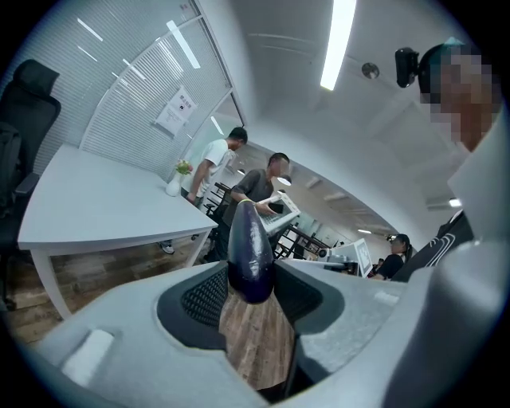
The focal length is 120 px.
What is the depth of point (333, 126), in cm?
228.3
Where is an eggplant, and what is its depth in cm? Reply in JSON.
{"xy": [250, 254], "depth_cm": 10.6}
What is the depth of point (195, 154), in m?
1.749
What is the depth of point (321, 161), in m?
2.247
